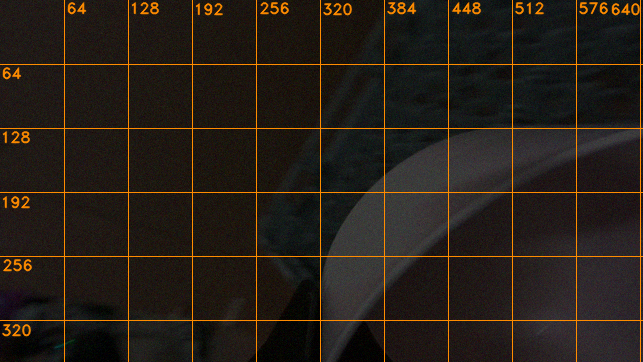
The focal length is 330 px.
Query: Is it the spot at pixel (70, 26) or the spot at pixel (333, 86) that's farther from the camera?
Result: the spot at pixel (333, 86)
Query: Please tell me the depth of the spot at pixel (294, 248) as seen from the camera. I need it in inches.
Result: 20.2 inches
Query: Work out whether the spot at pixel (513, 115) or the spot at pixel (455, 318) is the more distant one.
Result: the spot at pixel (513, 115)
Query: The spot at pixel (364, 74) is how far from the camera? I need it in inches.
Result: 20.5 inches
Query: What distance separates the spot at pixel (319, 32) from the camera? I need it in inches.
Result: 21.5 inches
